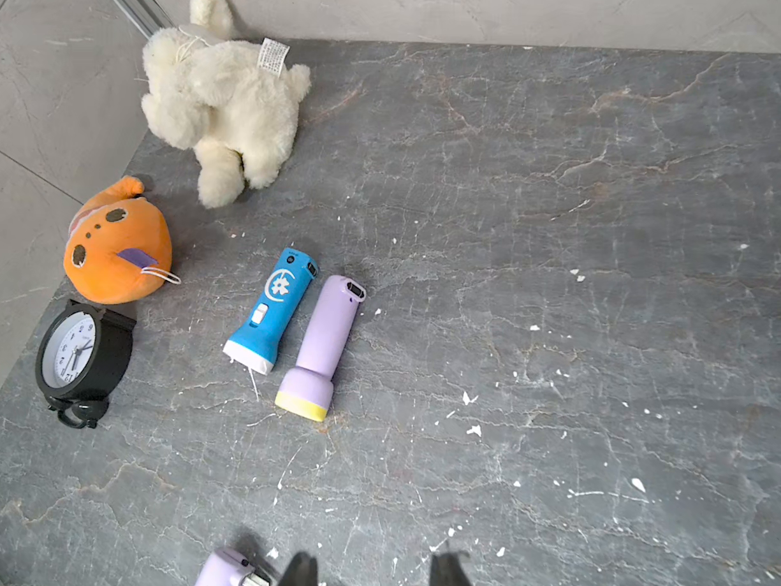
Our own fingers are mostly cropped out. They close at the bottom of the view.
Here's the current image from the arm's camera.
With respect to the gripper tips, the lateral displacement of the blue flashlight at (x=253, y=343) is 11.5 cm left.
Measured along the approach axis, the fingertips are short of the blue flashlight by 27.8 cm.
